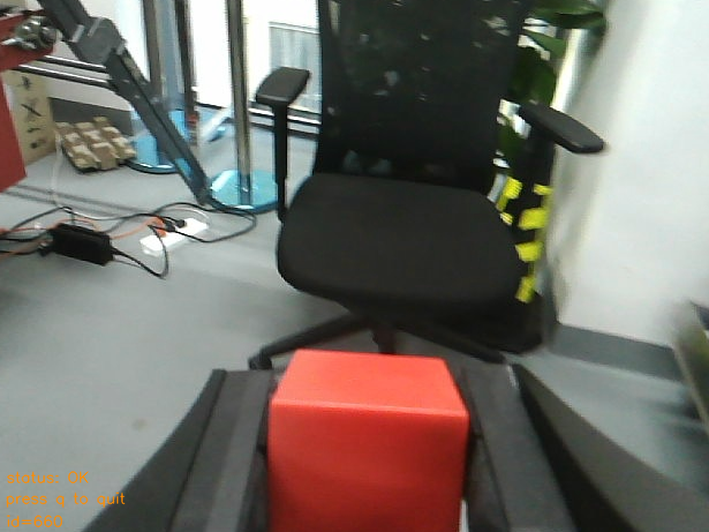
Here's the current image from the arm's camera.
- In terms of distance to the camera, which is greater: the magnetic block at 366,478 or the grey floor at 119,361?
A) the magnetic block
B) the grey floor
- B) the grey floor
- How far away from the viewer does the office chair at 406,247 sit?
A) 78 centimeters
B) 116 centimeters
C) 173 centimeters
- B) 116 centimeters
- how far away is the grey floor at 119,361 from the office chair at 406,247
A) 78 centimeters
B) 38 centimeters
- A) 78 centimeters
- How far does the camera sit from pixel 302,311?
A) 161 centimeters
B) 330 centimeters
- A) 161 centimeters
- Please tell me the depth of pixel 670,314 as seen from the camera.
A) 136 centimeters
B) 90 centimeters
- A) 136 centimeters
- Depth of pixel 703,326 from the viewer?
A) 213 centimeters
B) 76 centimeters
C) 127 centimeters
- C) 127 centimeters
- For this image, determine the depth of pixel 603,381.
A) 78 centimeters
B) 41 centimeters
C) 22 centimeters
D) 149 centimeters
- D) 149 centimeters
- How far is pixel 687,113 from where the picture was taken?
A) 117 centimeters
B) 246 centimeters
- A) 117 centimeters
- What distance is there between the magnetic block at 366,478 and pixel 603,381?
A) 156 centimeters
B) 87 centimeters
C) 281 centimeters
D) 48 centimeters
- A) 156 centimeters
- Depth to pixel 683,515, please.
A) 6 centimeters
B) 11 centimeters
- A) 6 centimeters
